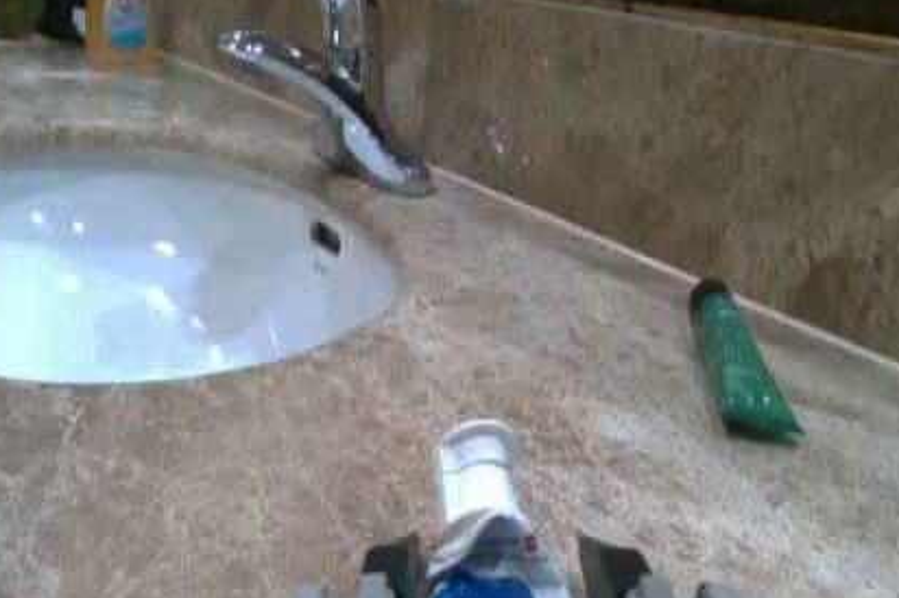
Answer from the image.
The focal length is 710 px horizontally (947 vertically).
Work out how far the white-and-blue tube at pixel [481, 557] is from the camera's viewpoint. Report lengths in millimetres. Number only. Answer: 195
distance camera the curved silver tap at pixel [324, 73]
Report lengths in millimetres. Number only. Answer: 565
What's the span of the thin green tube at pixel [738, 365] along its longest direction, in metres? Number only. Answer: 0.089
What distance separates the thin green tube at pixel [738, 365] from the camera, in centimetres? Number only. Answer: 33.5
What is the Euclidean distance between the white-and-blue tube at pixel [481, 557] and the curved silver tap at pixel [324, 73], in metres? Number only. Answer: 0.438
